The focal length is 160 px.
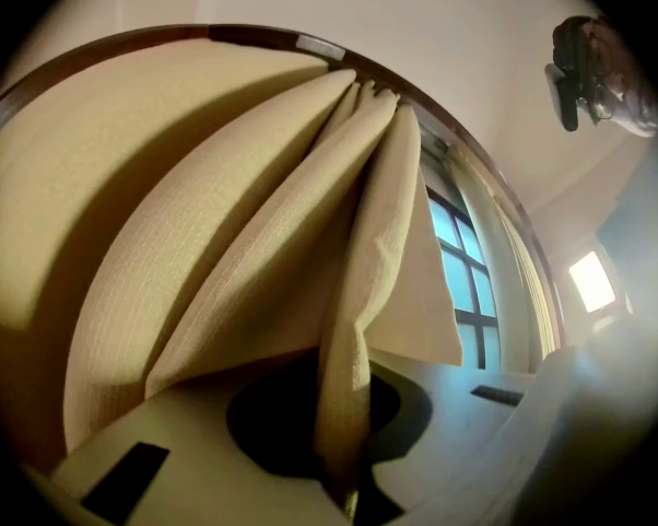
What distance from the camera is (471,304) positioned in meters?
0.503

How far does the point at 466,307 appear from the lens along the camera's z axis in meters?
0.481

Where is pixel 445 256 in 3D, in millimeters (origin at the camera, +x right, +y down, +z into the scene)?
(434, -23, 543)

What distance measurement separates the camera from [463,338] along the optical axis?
16.56 inches

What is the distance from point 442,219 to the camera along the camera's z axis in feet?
2.162

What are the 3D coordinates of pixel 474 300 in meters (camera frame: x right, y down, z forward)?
(0.574, 0.148, 0.521)

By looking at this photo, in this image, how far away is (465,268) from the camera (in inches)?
22.61

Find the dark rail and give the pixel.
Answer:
[253,34]

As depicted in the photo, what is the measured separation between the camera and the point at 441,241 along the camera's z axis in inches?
22.57

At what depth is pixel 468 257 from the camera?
624 millimetres

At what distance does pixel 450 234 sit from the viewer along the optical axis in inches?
24.95
